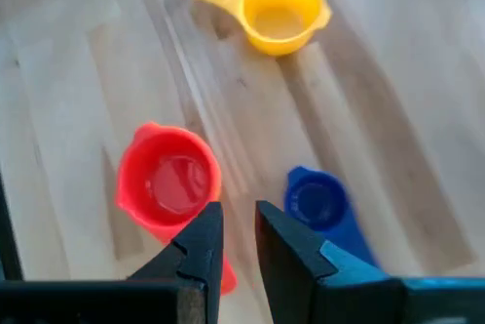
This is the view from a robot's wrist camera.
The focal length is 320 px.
Operator: Do you know how far the fingertips are from the small dark blue cup at <317, 200>? Reply in plain English.
Robot: The small dark blue cup at <317, 200> sits 18.9 cm from the gripper's fingertips.
